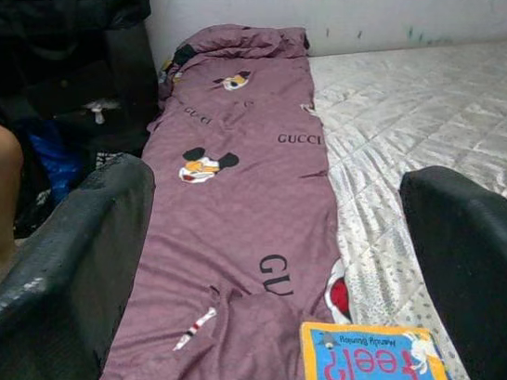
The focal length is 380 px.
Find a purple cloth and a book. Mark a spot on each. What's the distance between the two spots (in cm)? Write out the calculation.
Purple cloth: pixel (241, 245), depth ≈ 61.0 cm
Book: pixel (343, 355), depth ≈ 43.7 cm
Difference in the image plane ≈ 15.0 cm
Depth difference = 61.0 − 43.7 = 17.3 cm
Total distance = √(difference in the image plane² + depth difference²) = √(15.0² + 17.3²) = 22.9 cm
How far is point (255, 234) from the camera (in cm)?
63.1
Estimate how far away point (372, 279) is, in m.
0.551
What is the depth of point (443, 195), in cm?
8.2
